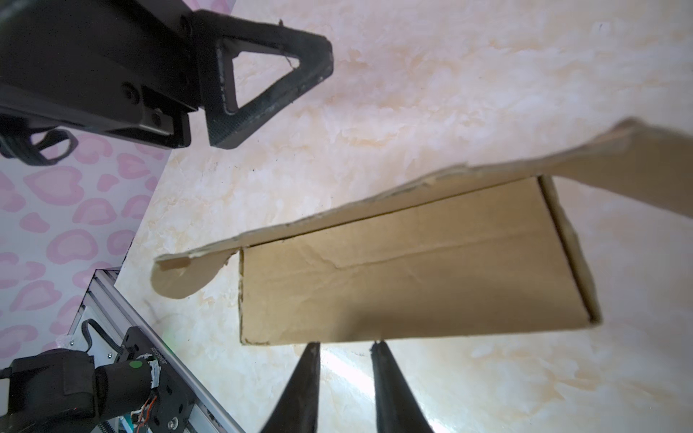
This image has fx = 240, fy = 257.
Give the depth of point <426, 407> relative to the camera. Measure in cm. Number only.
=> 21.4
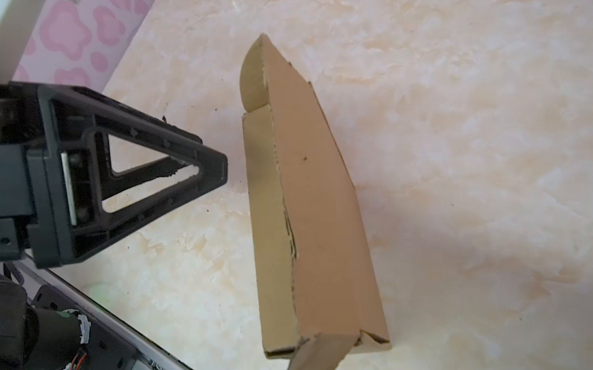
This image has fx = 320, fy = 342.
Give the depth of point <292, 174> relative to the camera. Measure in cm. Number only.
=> 15.1
